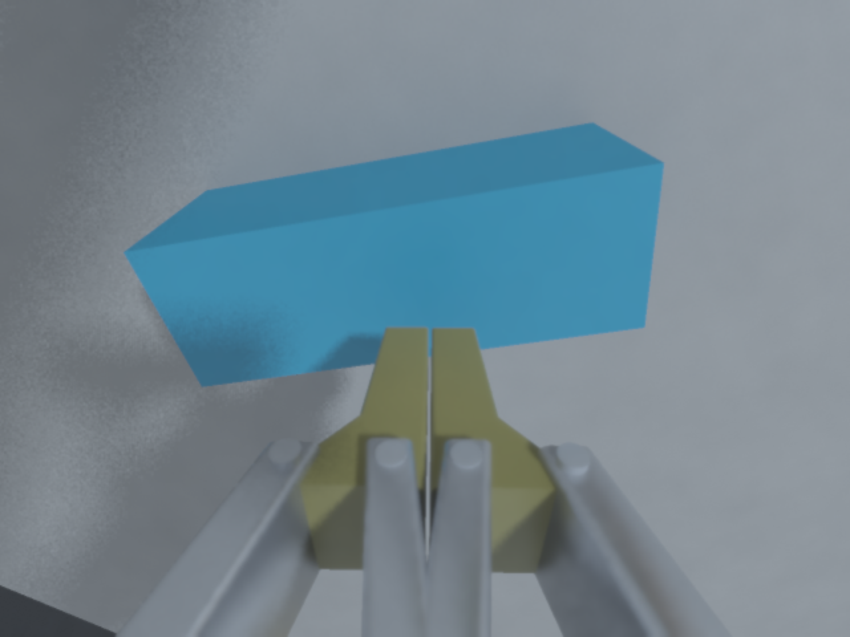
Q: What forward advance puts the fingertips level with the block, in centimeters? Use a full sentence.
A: The along-axis distance from the fingertips to the block works out to 1.7 cm.
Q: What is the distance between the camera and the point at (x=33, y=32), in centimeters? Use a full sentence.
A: The camera is separated from the point at (x=33, y=32) by 12.2 cm.
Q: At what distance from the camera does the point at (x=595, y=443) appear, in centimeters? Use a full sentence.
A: The camera is separated from the point at (x=595, y=443) by 21.1 cm.
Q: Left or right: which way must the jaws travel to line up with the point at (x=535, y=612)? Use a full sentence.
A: To reach the point at (x=535, y=612), the hand has to go right.
